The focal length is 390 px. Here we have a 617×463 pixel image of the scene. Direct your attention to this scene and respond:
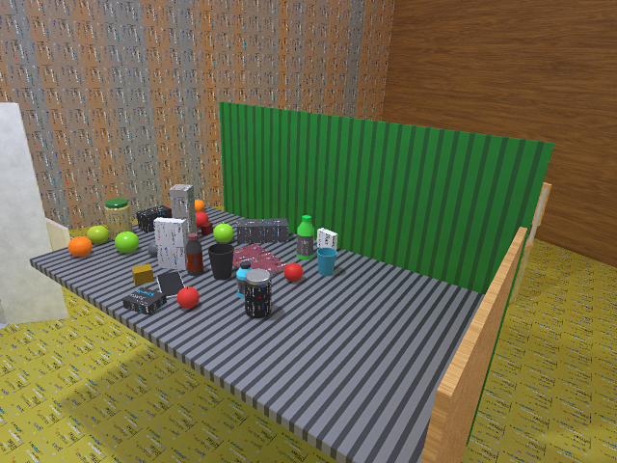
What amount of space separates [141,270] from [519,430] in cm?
173.6

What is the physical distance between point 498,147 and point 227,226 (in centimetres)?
98.7

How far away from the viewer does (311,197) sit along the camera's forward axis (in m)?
1.742

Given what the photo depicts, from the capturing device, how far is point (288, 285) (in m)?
1.263

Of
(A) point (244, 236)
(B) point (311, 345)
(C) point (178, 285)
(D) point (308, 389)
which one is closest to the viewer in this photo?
(D) point (308, 389)

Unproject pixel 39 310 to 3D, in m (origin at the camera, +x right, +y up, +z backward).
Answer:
(-1.568, -0.457, -2.288)

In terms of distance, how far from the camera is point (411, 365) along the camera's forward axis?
3.110 ft

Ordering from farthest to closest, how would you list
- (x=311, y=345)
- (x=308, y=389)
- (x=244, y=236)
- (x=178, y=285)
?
(x=244, y=236) → (x=178, y=285) → (x=311, y=345) → (x=308, y=389)

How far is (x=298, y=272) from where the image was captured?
125.5cm

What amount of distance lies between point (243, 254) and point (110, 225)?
52.0 cm

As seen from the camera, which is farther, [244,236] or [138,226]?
[138,226]

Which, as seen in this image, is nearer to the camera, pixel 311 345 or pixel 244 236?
pixel 311 345

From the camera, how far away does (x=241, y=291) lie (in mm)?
1173

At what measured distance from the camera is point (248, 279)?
105.1 cm

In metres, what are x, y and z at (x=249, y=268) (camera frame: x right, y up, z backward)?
(-0.175, -0.110, -1.161)

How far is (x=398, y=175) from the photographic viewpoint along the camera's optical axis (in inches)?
58.27

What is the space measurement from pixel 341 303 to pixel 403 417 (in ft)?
1.376

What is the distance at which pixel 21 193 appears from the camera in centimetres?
202.4

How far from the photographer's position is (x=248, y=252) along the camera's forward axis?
4.739 ft

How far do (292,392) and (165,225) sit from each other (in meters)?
0.696

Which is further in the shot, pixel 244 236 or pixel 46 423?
pixel 46 423

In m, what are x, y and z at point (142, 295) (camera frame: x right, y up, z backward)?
(-0.474, -0.183, -1.120)

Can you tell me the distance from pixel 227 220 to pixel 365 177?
2.096 ft
